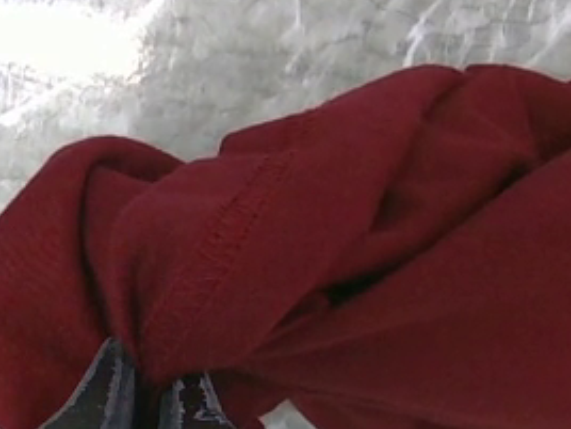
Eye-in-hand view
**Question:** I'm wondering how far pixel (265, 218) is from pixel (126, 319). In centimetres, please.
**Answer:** 3

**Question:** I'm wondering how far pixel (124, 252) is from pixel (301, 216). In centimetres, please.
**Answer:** 3

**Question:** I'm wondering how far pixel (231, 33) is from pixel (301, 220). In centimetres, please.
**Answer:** 10

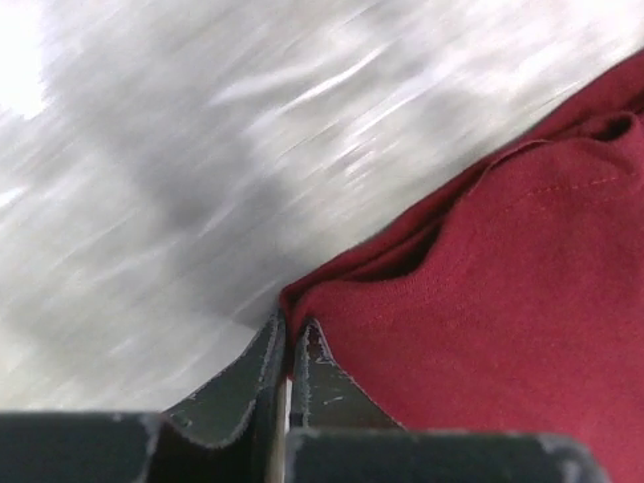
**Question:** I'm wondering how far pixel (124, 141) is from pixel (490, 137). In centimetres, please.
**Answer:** 9

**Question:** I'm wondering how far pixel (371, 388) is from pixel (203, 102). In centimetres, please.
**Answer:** 10

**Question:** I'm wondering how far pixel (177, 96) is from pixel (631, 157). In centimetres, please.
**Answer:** 13

